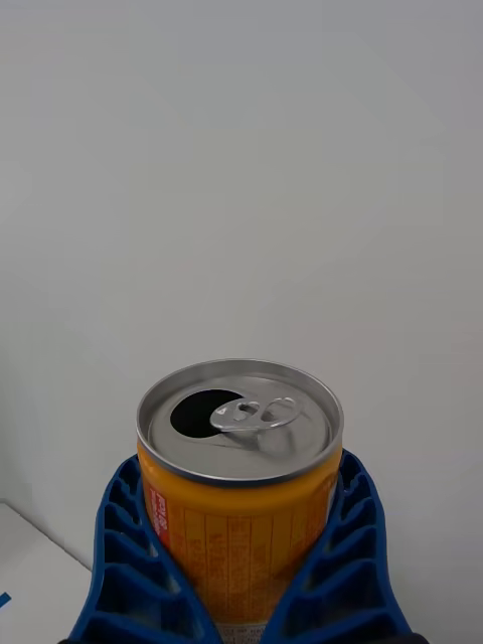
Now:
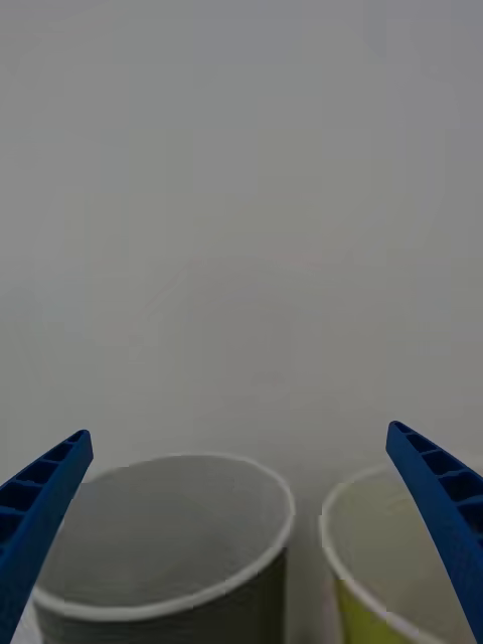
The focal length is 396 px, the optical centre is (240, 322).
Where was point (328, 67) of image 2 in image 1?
out of view
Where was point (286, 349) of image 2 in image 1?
out of view
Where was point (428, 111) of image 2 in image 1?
out of view
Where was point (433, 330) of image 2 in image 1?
out of view
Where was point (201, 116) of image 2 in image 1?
out of view
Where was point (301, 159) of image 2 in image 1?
out of view
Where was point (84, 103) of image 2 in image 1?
out of view
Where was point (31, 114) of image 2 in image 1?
out of view
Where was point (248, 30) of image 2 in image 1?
out of view
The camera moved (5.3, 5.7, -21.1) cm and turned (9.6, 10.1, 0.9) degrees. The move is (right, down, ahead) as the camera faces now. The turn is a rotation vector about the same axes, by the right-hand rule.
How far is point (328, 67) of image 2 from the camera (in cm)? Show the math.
In image 1: out of view, so can't triangulate
Depth ≈ 35.4 cm
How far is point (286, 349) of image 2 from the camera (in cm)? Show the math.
In image 1: out of view, so can't triangulate
Depth ≈ 38.6 cm
